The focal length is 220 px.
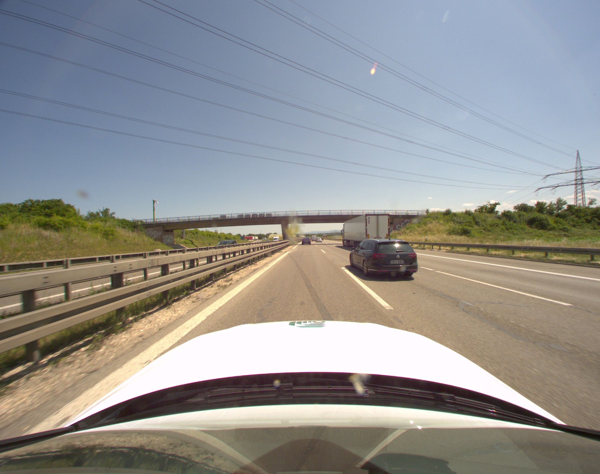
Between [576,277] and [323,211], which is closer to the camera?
[576,277]

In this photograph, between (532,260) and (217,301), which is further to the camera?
(532,260)

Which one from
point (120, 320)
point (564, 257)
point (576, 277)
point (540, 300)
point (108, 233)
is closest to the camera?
point (120, 320)

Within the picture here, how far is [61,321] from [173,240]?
191 ft

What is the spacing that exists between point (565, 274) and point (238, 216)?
194 feet

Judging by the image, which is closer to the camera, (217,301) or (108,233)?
(217,301)

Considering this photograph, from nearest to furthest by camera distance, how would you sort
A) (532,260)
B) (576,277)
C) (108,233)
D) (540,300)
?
(540,300)
(576,277)
(532,260)
(108,233)

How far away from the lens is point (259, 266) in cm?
1272

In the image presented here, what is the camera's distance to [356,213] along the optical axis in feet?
160

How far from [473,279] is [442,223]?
37281 millimetres

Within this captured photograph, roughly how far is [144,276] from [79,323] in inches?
233

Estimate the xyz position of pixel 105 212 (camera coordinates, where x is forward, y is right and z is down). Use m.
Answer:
(57.42, -50.79, -5.93)

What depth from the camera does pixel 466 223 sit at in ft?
117

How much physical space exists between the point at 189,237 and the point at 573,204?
9642cm

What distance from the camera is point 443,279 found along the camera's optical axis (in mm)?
7798

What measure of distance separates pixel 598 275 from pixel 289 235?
53.5 meters

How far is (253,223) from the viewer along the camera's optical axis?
164 ft

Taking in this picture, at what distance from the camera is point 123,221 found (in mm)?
45425

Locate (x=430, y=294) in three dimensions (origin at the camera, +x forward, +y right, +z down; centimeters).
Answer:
(590, 332, 153)

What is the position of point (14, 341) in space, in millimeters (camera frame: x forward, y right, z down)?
(2343, -3023, 1093)

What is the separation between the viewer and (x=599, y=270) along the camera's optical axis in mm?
9091

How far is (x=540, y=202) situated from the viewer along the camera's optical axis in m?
60.0

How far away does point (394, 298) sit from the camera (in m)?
5.60
